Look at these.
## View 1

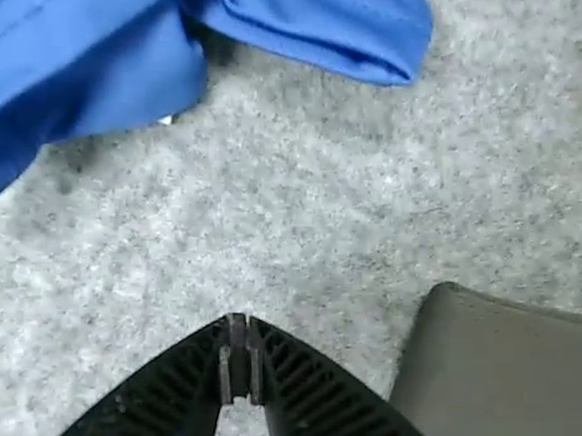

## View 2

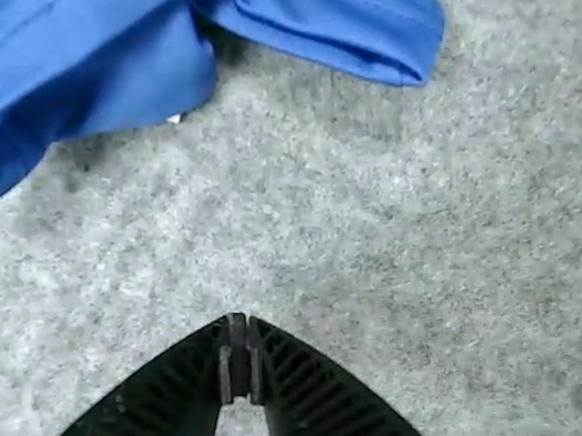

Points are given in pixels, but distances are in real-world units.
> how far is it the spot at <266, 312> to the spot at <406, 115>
~6.6 centimeters
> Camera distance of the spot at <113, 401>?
~10.0 centimeters
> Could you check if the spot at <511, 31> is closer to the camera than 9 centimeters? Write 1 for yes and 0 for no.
0
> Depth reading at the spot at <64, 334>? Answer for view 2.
~15.6 centimeters
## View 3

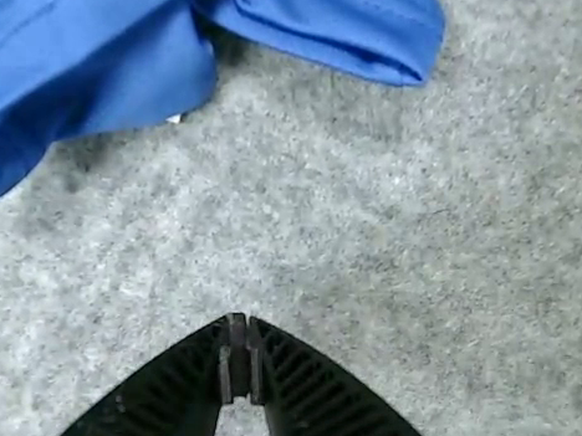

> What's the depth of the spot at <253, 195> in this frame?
~16.3 centimeters
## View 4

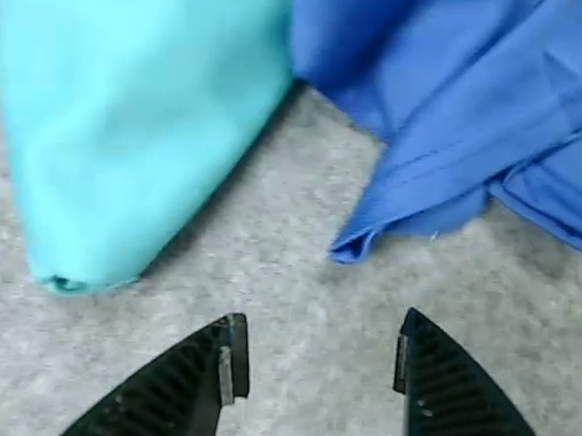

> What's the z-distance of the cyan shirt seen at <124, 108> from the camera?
~16.9 centimeters
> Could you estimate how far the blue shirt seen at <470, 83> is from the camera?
~17.9 centimeters
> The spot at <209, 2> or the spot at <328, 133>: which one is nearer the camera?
The spot at <209, 2>
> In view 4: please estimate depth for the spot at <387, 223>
~18.4 centimeters
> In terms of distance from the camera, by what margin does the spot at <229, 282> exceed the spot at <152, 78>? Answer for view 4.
~4.4 centimeters
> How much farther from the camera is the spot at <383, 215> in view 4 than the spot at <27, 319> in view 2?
2.9 centimeters
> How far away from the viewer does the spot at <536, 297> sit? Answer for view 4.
~21.6 centimeters
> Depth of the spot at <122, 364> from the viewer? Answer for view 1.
~16.4 centimeters
